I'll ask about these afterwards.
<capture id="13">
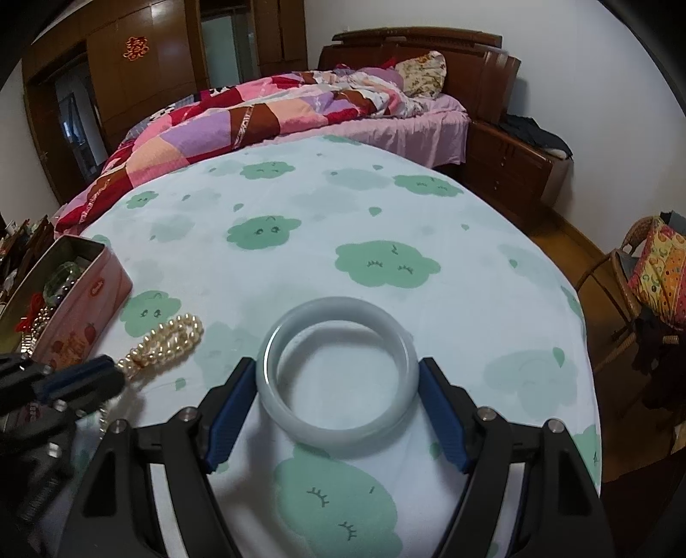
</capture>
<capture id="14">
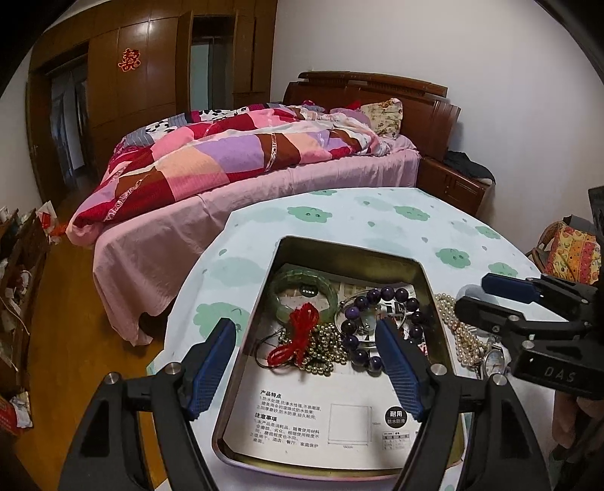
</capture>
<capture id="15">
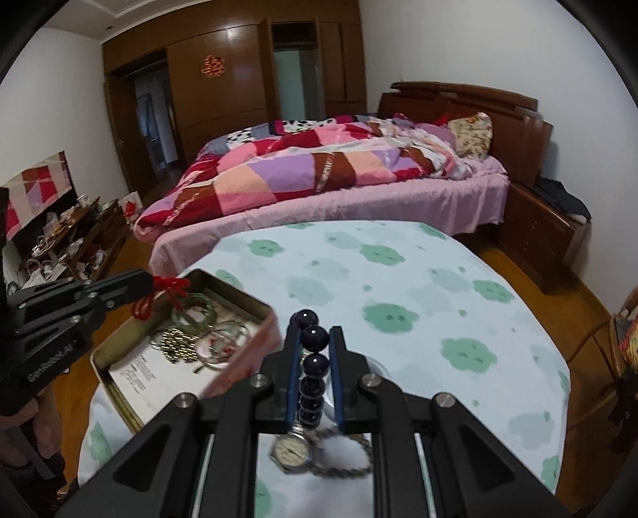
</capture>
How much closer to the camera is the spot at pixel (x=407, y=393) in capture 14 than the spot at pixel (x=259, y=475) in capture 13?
26 millimeters
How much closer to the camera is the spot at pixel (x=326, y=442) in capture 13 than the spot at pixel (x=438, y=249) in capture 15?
270 millimeters
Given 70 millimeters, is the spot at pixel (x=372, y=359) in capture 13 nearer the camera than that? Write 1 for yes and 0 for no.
0
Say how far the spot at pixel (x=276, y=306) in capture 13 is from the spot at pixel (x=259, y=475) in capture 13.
99 millimeters
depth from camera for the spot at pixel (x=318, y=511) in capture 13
84 millimeters
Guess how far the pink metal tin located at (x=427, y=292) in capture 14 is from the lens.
194 millimeters
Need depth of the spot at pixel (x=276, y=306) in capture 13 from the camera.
161 millimeters
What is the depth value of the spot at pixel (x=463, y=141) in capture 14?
1349 millimeters
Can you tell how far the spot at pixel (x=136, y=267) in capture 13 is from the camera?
198 millimeters
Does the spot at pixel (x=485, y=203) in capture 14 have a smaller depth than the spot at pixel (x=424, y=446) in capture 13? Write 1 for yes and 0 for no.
0
